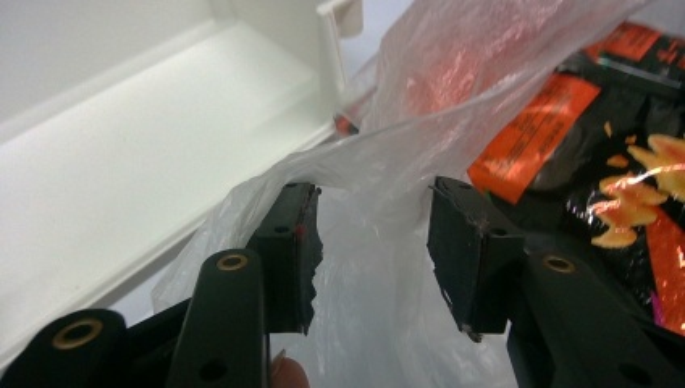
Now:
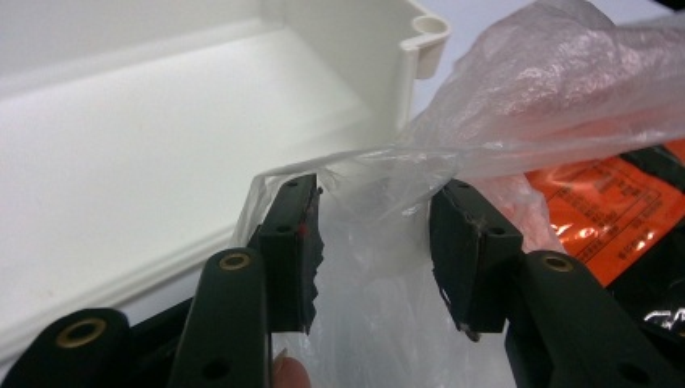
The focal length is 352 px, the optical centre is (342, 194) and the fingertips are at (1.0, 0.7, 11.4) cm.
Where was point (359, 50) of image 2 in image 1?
[299, 26]
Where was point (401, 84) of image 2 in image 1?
[328, 47]
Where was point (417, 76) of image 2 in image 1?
[342, 35]
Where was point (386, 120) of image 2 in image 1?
[328, 81]
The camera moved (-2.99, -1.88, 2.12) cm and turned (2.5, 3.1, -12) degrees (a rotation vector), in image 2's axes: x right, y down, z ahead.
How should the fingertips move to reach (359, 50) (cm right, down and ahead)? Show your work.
Same point in image 1: (299, 26)
Lens distortion: small
Without the rotation = (299, 26) rotated by (-2.5, -3.1, 12) degrees = (315, 36)
Disparity in x = 315 − 359 = -44 px
Pixels from centre = 315 − 342 = -27 px
Depth = (focal length × move right − pixels from centre × move ahead) / disparity = (352 × (-2.99) − (-27) × 2.12) / (-44) = (-1052.48 − (-57.24)) / (-44) = -995.24 / (-44) = 22.6 cm
Right of the camera = (x − centre x) × depth / focal length = (359 − 342) × 22.6 / 352 = 1.1 cm
Down from the camera = (y − centre y) × depth / focal length = (50 − 194) × 22.6 / 352 = -9.2 cm
Offset = (right, down, depth) − fingertips = (1.1, -9.2, 22.6) − (1.0, 0.7, 11.4) = (0.1, -9.9, 11.2) cm
If I closed now, would that point be between the fingertips? no
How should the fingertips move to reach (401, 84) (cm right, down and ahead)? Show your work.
Same point in image 1: (328, 47)
Lens distortion: small
Without the rotation = (328, 47) rotated by (-2.5, -3.1, 12) degrees = (338, 63)
Disparity in x = 338 − 401 = -63 px
Pixels from centre = 338 − 342 = -4 px
Depth = (focal length × move right − pixels from centre × move ahead) / disparity = (352 × (-2.99) − (-4) × 2.12) / (-63) = (-1052.48 − (-8.48)) / (-63) = -1044 / (-63) = 16.6 cm
Right of the camera = (x − centre x) × depth / focal length = (401 − 342) × 16.6 / 352 = 2.8 cm
Down from the camera = (y − centre y) × depth / focal length = (84 − 194) × 16.6 / 352 = -5.2 cm
Offset = (right, down, depth) − fingertips = (2.8, -5.2, 16.6) − (1.0, 0.7, 11.4) = (1.8, -5.9, 5.2) cm
If I closed now, would that point be between the fingertips? no
